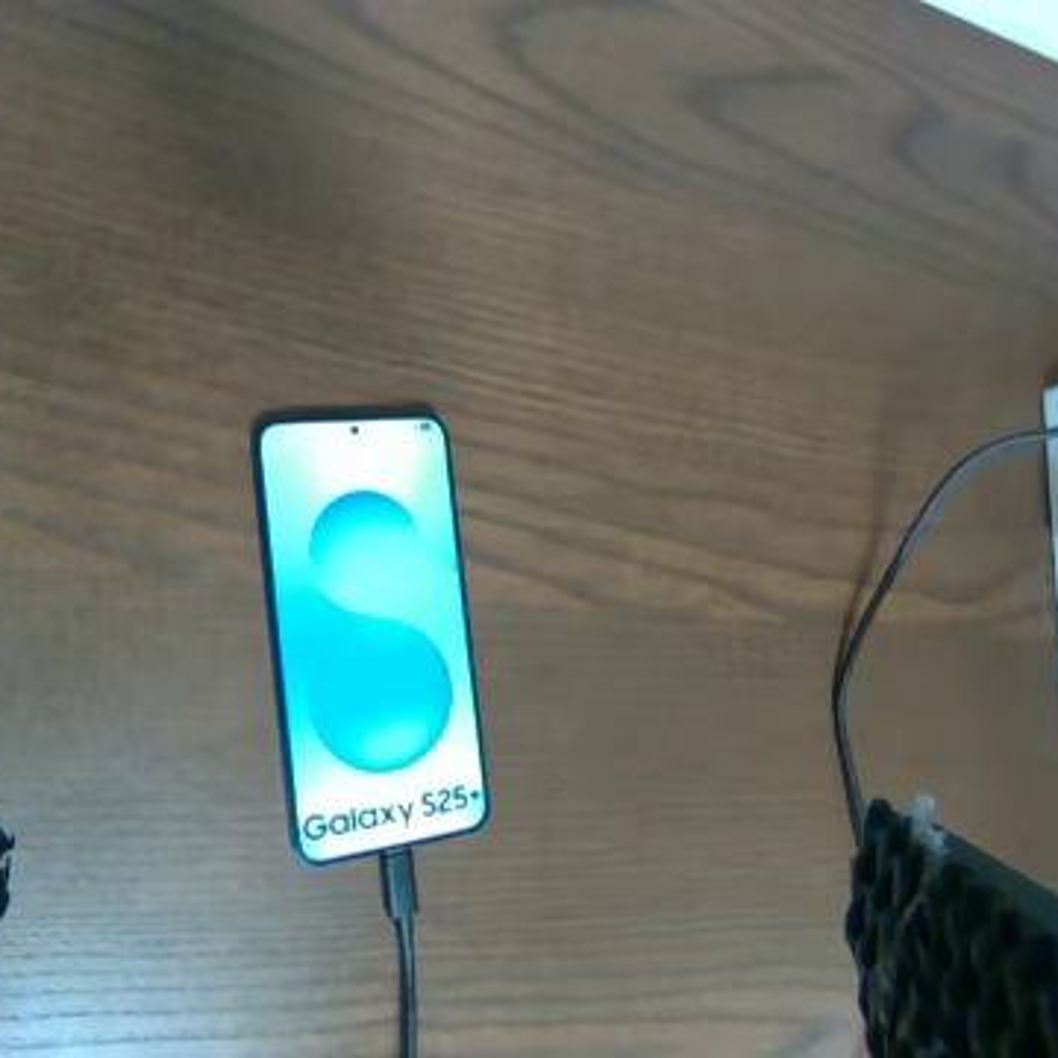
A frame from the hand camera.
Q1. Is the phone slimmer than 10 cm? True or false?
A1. True.

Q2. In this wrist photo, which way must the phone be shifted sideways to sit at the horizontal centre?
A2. Right.

